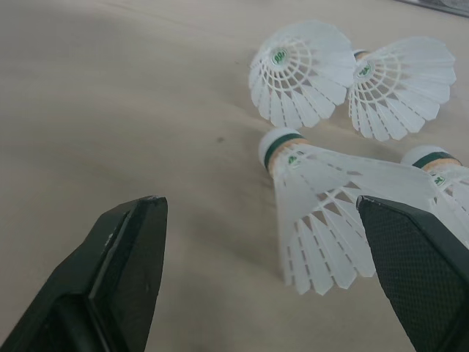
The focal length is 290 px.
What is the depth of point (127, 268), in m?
0.063
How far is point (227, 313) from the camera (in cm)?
9.9
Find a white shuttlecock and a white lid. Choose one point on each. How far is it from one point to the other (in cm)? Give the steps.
White shuttlecock: at (303, 66), depth ≈ 18.4 cm
White lid: at (419, 152), depth ≈ 16.4 cm
Offset in the image plane ≈ 8.4 cm
Depth offset = 18.4 - 16.4 = 2.0 cm
Total distance = sqrt(offset in the image plane^2 + depth offset^2) = sqrt(8.4^2 + 2.0^2) = 8.6 cm
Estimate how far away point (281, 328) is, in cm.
9.8
